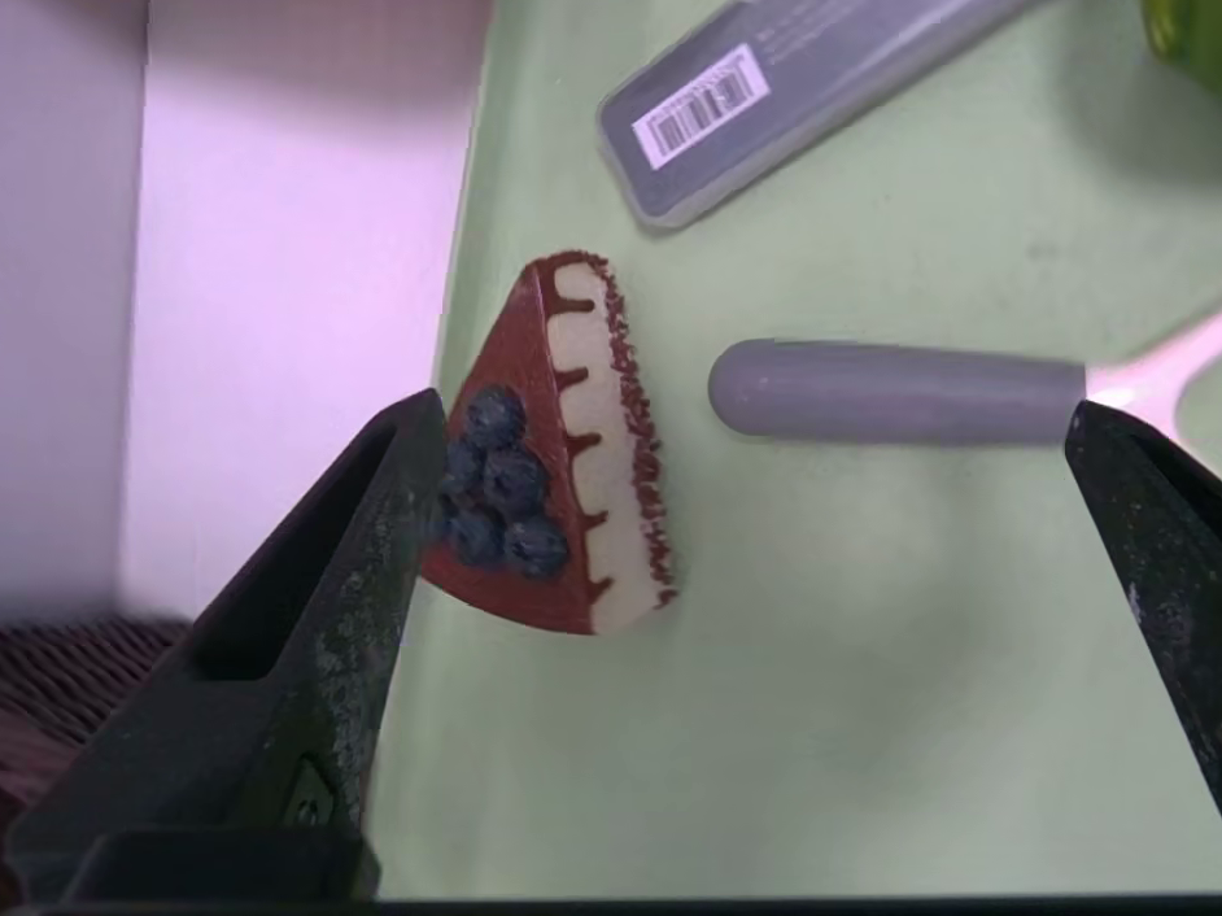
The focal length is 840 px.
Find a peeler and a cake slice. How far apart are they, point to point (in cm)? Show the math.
Peeler: pixel (826, 392), depth ≈ 19.3 cm
Cake slice: pixel (544, 541), depth ≈ 19.7 cm
Gap in the image plane ≈ 7.4 cm
Depth gap = 19.7 - 19.3 = 0.4 cm
Distance = sqrt(gap in the image plane^2 + depth gap^2) = sqrt(7.4^2 + 0.4^2) = 7.4 cm
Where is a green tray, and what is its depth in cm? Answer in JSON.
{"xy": [878, 725], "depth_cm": 22.0}
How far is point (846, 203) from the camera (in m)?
0.20
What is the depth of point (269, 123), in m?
0.28
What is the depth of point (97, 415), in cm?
33.0
